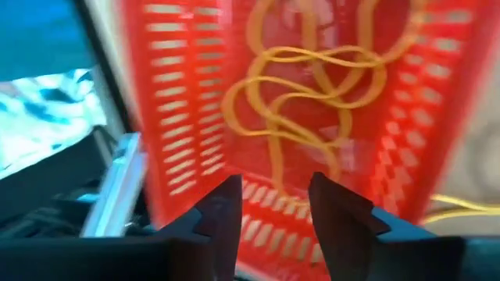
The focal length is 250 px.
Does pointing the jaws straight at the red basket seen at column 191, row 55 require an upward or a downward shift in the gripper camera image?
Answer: Up
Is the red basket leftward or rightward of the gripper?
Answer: Left
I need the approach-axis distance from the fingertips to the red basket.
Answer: 3.5 centimeters
